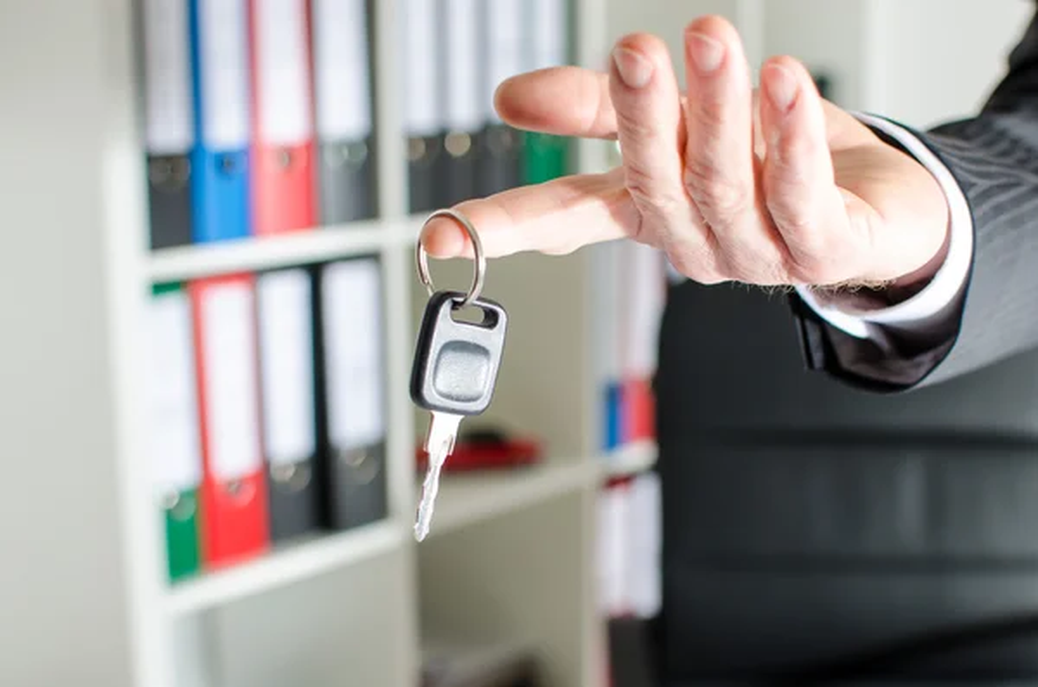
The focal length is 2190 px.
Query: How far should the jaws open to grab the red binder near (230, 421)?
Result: ~0.2 feet
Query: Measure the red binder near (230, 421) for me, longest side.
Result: ~1.0 feet
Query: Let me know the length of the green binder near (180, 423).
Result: ~1.0 feet
